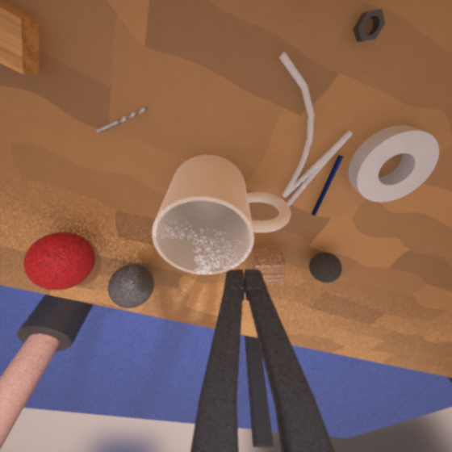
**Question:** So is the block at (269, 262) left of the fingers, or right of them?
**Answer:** right

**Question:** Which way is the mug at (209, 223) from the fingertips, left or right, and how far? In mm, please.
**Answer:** left by 29mm

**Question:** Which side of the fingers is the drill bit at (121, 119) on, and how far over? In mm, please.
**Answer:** left by 103mm

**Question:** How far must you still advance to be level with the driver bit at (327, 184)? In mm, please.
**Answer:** 118mm

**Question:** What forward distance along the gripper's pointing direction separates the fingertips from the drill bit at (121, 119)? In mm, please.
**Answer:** 118mm

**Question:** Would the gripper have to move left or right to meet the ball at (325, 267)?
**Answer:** right

